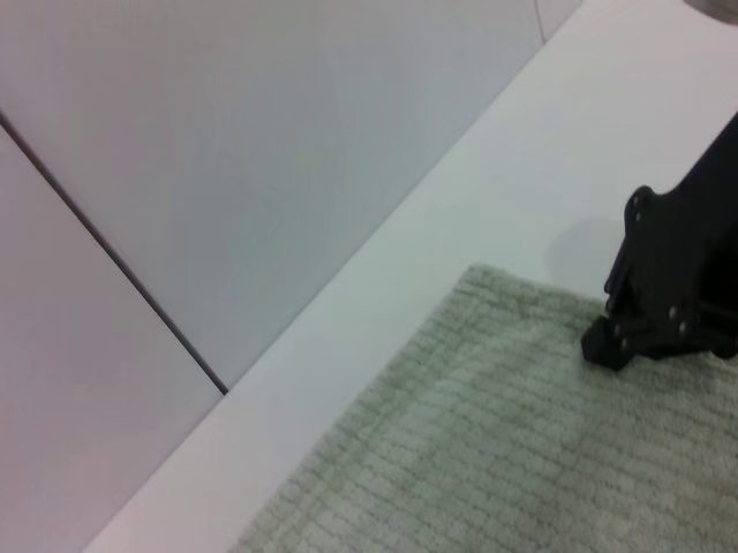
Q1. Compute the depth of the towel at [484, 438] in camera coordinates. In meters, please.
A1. Approximately 0.337 meters

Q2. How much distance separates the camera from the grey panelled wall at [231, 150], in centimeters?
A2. Approximately 39.9 centimeters

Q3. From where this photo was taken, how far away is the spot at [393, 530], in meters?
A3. Approximately 0.320 meters

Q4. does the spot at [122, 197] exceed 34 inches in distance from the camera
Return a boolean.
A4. False

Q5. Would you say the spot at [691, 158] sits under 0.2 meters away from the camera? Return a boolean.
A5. False

